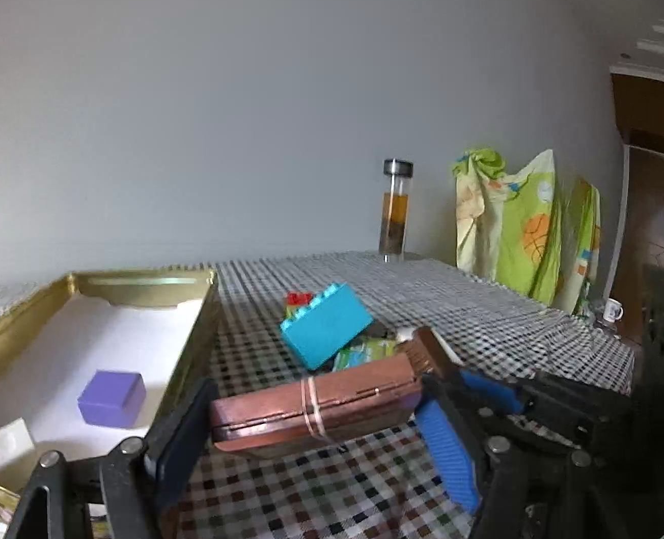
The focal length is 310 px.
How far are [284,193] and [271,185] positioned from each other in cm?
3.1

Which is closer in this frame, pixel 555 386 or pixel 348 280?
pixel 555 386

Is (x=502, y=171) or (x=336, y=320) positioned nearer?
(x=336, y=320)

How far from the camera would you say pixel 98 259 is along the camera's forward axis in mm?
433

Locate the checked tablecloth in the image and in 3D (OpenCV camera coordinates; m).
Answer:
[304, 527], at (-0.011, 0.120, 0.108)

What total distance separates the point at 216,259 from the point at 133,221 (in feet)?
0.56

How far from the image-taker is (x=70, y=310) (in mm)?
252

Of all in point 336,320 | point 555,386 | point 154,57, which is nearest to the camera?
point 555,386

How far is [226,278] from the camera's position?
45.5 centimetres

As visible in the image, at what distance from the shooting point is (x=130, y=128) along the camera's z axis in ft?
1.34

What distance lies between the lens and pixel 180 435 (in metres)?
0.07

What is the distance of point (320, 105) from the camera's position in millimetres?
566

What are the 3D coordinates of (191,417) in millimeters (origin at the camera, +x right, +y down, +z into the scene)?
(-43, 45, 81)

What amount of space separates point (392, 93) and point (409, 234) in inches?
13.89

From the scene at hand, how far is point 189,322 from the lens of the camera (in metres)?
0.29

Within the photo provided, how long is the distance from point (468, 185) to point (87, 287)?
2.793 feet

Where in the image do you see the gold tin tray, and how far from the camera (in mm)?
(194,347), 189 mm

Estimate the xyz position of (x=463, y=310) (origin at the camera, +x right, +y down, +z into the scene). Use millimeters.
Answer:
(189, 56, 415)

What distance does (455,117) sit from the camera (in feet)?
2.44
